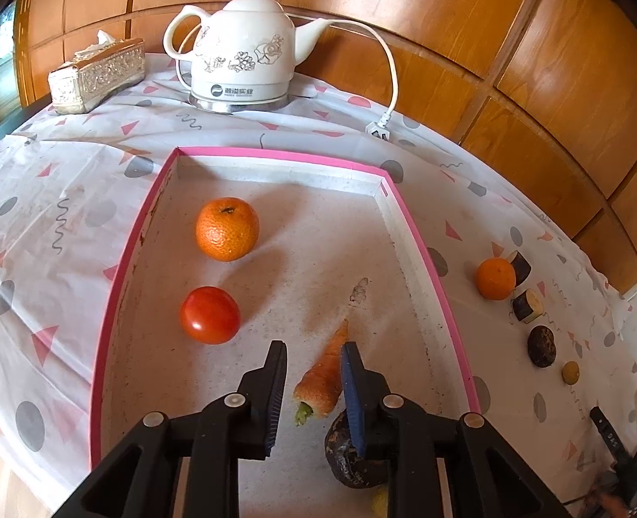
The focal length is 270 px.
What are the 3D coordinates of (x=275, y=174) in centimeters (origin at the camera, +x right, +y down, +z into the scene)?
(-3.5, -7.1, 21.6)

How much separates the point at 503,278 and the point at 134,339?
0.276 meters

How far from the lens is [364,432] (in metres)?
0.064

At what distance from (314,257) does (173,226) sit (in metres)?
0.101

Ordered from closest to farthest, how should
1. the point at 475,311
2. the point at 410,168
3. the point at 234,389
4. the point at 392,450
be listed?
the point at 392,450
the point at 234,389
the point at 475,311
the point at 410,168

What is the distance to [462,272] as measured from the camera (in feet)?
0.744

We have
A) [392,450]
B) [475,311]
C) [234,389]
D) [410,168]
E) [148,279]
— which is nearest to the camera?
[392,450]

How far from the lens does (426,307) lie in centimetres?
16.7

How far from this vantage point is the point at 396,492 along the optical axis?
0.039 meters

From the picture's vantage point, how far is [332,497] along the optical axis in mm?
93

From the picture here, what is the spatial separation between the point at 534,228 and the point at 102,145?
57.1 cm

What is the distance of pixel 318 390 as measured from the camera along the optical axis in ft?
0.331

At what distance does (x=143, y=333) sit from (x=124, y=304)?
1.9cm

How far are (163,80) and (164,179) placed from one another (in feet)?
1.184

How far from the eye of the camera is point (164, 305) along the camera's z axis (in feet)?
0.430

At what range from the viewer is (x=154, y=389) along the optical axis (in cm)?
10.3

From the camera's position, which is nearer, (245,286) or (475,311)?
(245,286)

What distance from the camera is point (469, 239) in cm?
26.7

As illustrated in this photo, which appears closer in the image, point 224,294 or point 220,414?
point 220,414

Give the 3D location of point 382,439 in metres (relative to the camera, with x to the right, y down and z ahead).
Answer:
(0.018, 0.049, 0.061)

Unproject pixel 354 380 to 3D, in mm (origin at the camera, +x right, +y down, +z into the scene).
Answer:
(13, 41, 85)

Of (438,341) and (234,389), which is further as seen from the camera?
(438,341)

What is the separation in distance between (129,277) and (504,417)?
272 millimetres
